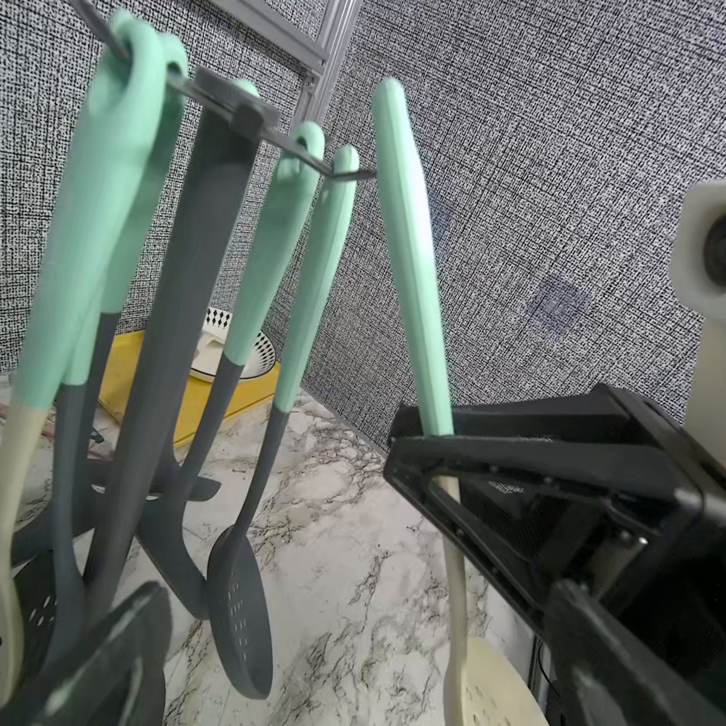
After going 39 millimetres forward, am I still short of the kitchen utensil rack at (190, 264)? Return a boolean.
True
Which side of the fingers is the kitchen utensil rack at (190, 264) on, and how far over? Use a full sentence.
The left/right displacement of the kitchen utensil rack at (190, 264) relative to the tool tip is 6 centimetres left.
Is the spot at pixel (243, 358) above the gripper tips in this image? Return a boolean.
True.
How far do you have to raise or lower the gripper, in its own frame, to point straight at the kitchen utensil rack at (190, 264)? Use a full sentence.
The up/down offset of the kitchen utensil rack at (190, 264) from the tool axis, in the end effector's frame, is 5 centimetres up.
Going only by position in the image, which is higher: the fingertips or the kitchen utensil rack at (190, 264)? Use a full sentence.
In the image, the kitchen utensil rack at (190, 264) appears higher than the fingertips.
